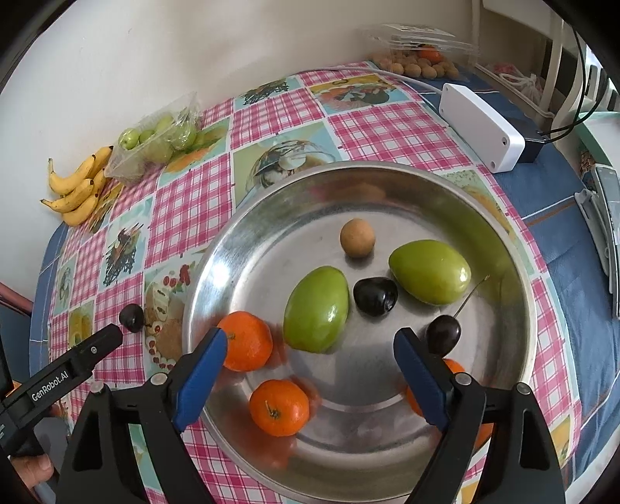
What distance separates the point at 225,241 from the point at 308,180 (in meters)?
0.077

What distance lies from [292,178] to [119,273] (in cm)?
25.3

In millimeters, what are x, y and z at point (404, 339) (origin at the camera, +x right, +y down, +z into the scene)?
(42, 32, 96)

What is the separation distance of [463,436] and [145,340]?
25.6 cm

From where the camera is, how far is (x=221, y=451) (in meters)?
0.135

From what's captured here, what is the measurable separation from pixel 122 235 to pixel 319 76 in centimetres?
40.0

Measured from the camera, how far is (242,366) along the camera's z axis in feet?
0.449

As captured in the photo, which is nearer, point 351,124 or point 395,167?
point 395,167

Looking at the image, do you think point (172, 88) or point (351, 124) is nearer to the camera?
point (351, 124)

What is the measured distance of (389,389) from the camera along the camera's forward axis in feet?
0.436

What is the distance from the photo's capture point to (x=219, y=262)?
16.7cm

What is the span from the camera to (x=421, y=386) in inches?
2.92

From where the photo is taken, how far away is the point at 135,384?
17.4 centimetres

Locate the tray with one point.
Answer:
[519, 271]

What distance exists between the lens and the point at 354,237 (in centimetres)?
15.6

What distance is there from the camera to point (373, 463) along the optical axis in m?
0.108

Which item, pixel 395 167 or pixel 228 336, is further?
pixel 395 167

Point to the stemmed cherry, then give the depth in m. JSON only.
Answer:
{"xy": [444, 335], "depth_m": 0.117}

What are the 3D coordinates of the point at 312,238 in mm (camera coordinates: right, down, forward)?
(3, -22, 186)
